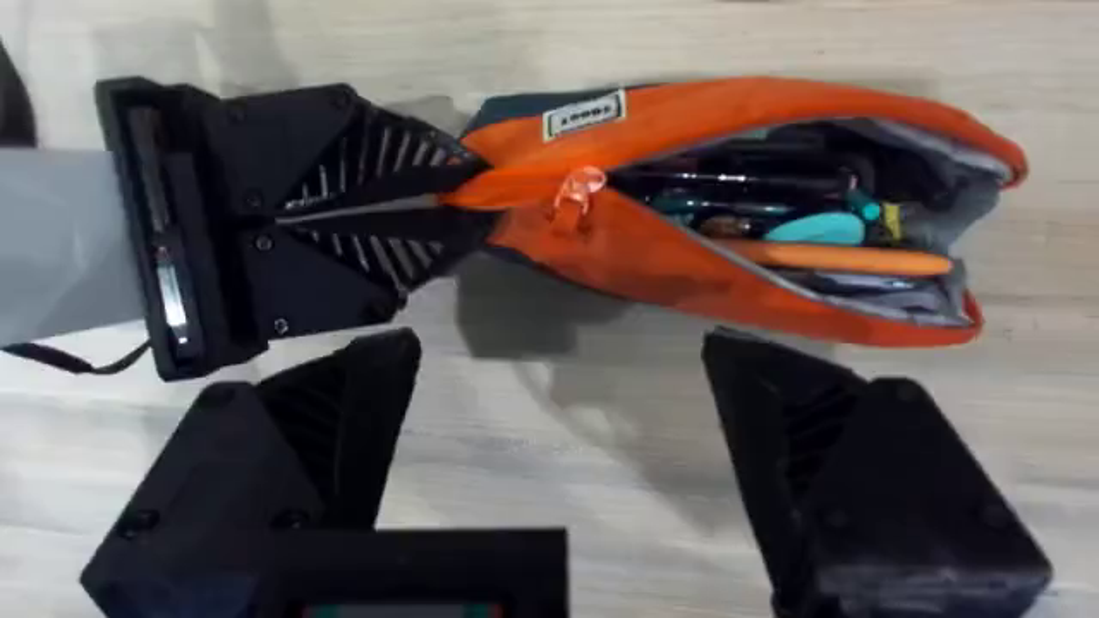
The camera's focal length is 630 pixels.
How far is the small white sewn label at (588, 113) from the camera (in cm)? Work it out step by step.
Actual size: about 3.6 cm
Opposite edges: (543, 127), (626, 102)
Size in pixels = sqrt((626 - 543)^2 + (127 - 102)^2) = 87 px
Distance = focal length * actual size / size in pixels = 630 * 3.6 / 87 = 26.1 cm
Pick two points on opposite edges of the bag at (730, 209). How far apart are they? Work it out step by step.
Actual size: about 8.9 cm
Opposite edges: (711, 316), (754, 78)
Size in pixels = sqrt((754 - 711)^2 + (316 - 78)^2) = 242 px
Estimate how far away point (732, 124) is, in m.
0.208
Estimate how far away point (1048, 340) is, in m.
0.300
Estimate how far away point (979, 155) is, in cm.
21.0
